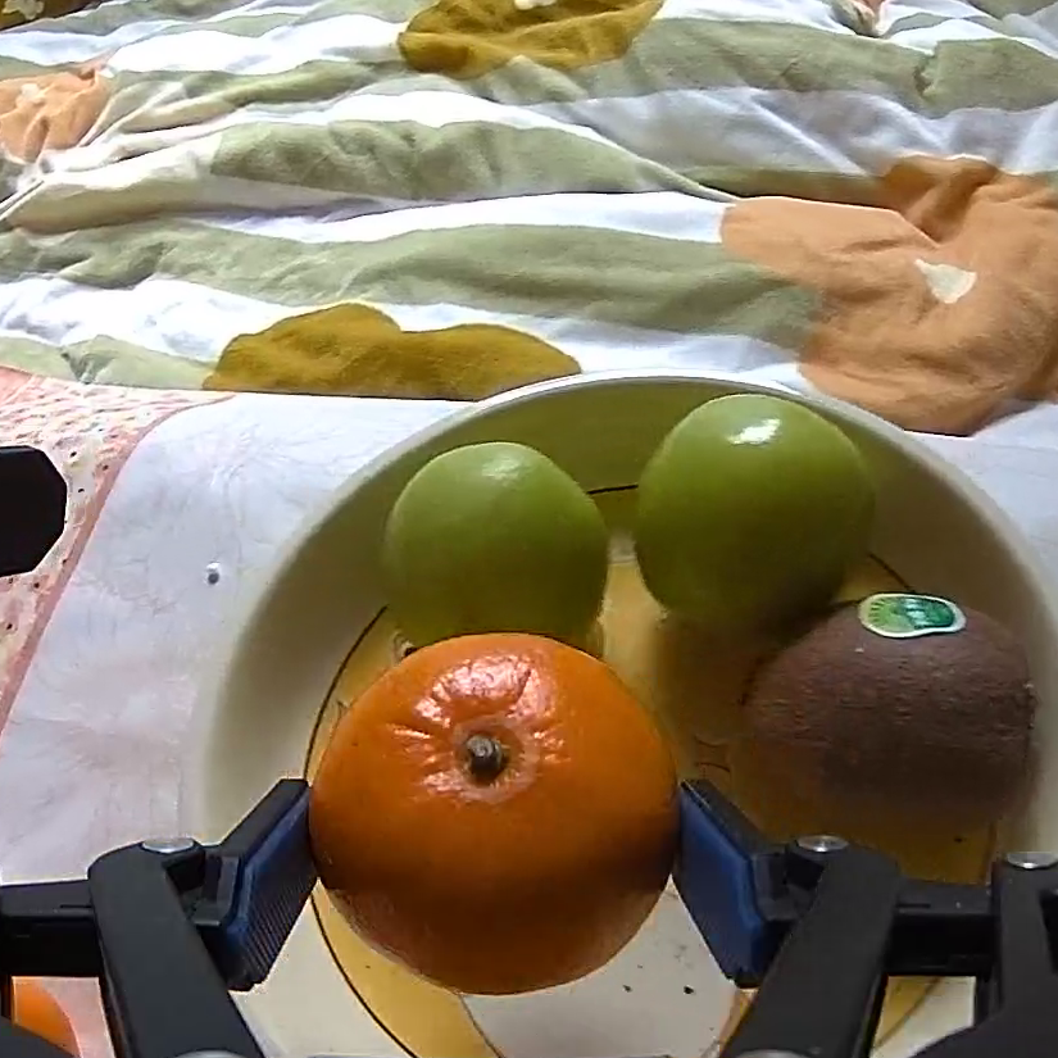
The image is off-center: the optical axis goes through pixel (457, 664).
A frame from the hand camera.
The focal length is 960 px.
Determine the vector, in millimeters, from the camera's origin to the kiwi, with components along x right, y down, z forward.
(83, 29, 169)
